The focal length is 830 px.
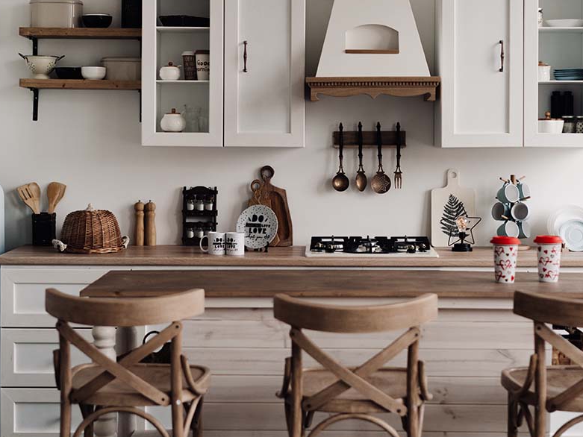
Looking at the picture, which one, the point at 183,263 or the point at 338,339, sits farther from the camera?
the point at 183,263

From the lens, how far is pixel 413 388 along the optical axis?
2217mm

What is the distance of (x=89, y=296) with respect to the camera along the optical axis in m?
2.58

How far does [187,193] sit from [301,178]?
0.59m

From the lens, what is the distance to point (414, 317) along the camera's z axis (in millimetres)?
2179

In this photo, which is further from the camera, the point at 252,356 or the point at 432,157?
the point at 432,157

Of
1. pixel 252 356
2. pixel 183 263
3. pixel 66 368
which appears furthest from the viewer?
pixel 183 263

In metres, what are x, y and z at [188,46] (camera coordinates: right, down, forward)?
(-0.51, -0.85, 4.10)

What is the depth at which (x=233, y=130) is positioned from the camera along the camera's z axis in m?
3.95

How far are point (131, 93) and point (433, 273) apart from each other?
2038mm

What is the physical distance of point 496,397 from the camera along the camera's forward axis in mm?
2796

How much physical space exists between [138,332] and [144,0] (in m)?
1.69

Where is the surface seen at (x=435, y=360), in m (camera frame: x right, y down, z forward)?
(0.48, 0.48, 2.77)

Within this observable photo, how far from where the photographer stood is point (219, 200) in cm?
433

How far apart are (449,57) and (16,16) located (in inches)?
87.0

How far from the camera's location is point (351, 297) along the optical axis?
2586 mm

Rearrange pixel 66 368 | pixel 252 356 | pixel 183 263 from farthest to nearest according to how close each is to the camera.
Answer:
pixel 183 263 → pixel 252 356 → pixel 66 368

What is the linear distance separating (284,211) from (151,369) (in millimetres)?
1835

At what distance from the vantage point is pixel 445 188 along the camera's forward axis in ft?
14.1

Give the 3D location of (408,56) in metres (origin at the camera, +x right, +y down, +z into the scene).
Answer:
(0.55, -0.76, 3.86)

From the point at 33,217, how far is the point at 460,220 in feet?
7.05

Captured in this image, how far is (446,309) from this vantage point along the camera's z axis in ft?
8.92
